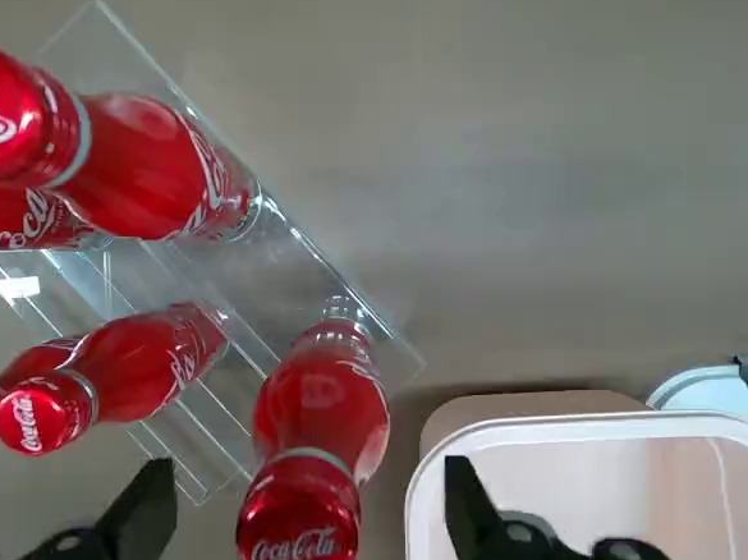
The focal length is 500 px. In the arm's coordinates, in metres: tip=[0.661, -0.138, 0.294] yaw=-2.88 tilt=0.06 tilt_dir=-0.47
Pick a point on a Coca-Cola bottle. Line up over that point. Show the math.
Coca-Cola bottle: at (313, 454)
Going straight down, the gripper lands at: (313, 463)
Error right in the image ≈ 0.004 m
Error up in the image ≈ 0.015 m
Image right, in the arm's axes = (cos(yaw), sin(yaw)) = (cos(-2.88), sin(-2.88)) = (-0.966, -0.259)
Image up, in the arm's axes = (-sin(yaw), cos(yaw)) = (0.259, -0.966)
Move = error right × image right + error up × image up = 0.004 × (-0.966, -0.259) + 0.015 × (0.259, -0.966) = (0.000, -0.016) m
Goal = tip + move = (0.661, -0.138) + (0.000, -0.016) = (0.661, -0.154) m
Length of the move = √(0.000² + (-0.016)²) = 0.016 m
Lined up before the move (within 0.02 m)? 0.016 < 0.02, so yes
